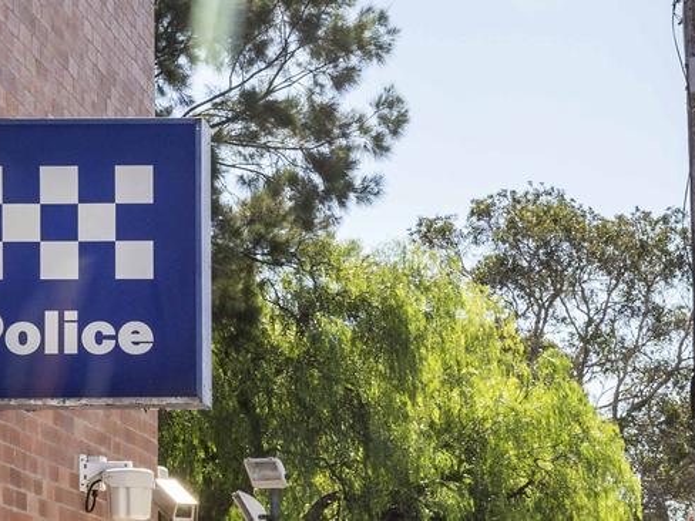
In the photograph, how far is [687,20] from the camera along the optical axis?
15.6 meters

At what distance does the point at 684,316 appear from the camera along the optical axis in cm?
4152

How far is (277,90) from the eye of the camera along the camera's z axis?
25382 millimetres

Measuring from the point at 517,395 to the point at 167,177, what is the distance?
767 inches

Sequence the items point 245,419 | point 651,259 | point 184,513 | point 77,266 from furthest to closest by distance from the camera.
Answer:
point 651,259 → point 245,419 → point 184,513 → point 77,266

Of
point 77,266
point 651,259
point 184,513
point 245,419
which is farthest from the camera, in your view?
point 651,259

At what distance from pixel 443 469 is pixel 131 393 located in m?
17.8

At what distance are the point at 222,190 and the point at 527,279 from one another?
1853cm

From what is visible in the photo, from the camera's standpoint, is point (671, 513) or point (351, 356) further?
point (671, 513)

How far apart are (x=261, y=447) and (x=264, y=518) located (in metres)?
7.13

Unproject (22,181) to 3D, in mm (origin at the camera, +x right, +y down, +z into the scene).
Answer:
(-1187, -288, 6656)

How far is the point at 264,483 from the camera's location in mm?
15978

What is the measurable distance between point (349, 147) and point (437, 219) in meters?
17.6

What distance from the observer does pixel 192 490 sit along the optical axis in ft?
78.8

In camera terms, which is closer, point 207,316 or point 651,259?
point 207,316

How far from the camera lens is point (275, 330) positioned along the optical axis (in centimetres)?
2452

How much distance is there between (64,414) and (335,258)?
15.8m

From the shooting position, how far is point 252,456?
2351cm

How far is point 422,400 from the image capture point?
24.2m

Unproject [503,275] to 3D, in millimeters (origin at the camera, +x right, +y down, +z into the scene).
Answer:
(3567, 342, 41534)

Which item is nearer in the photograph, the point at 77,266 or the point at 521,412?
the point at 77,266

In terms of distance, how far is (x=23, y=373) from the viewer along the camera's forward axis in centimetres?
654

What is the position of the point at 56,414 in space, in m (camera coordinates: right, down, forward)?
(-1.44, 0.77, 9.05)
